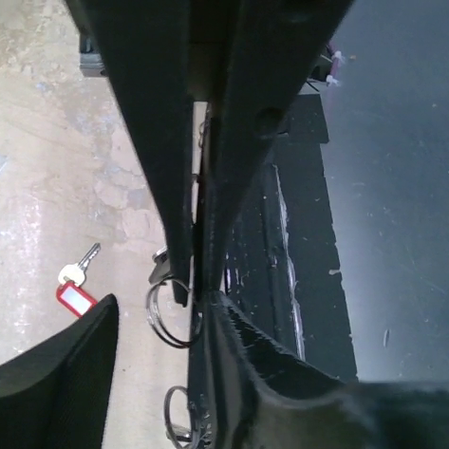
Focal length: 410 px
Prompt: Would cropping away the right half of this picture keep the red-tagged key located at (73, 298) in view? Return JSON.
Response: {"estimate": "yes"}

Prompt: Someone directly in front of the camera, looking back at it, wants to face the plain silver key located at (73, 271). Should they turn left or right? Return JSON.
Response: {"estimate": "right"}

